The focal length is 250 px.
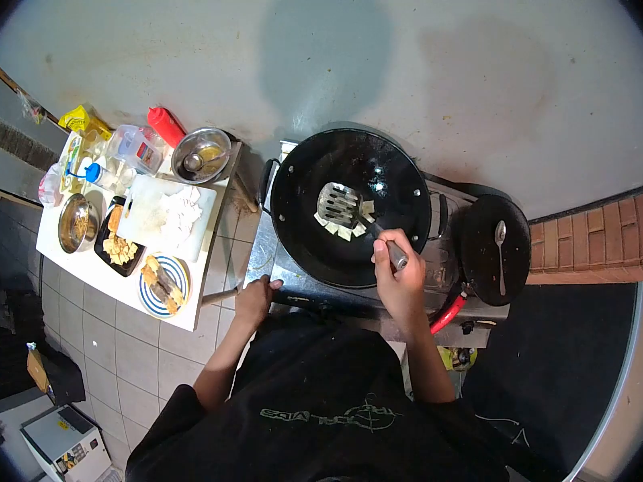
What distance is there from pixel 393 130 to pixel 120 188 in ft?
2.852

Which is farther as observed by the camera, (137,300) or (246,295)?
(137,300)

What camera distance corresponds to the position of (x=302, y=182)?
0.478 meters

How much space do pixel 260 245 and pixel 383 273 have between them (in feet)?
1.369

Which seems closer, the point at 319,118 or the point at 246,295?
the point at 246,295

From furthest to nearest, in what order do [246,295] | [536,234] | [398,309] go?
[536,234] → [246,295] → [398,309]

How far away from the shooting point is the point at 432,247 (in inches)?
22.30

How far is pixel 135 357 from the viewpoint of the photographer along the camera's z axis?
115.3 centimetres

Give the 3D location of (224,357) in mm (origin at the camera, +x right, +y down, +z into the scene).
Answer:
(-173, 209, 384)

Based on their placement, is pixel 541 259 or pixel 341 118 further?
pixel 541 259

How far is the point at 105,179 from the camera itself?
0.588m

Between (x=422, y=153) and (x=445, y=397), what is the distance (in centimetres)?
54.1

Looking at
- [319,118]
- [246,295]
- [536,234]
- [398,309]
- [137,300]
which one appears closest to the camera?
[398,309]

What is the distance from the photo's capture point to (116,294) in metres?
0.588

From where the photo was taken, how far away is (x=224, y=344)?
401 mm

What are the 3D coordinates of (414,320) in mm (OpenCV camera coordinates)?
(128, 111, 314)

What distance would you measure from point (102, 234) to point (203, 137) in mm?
486

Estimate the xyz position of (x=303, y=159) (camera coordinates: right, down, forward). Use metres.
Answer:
(-0.035, -0.160, 0.468)

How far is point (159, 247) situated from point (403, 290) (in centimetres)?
58.9

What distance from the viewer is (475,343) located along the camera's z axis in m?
0.664

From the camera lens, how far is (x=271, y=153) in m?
0.741

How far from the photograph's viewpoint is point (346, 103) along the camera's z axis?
0.452 m

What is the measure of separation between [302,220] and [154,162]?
572mm
